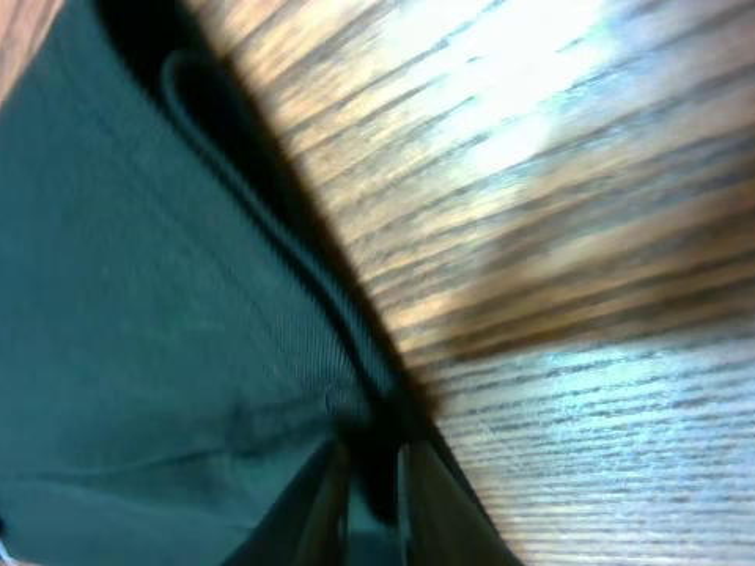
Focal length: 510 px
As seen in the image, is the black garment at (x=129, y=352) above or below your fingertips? Above.
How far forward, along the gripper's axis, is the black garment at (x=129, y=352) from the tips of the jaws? About 6 centimetres.
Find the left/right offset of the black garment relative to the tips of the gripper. Left 7 centimetres.
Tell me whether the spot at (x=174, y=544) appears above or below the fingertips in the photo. Below.
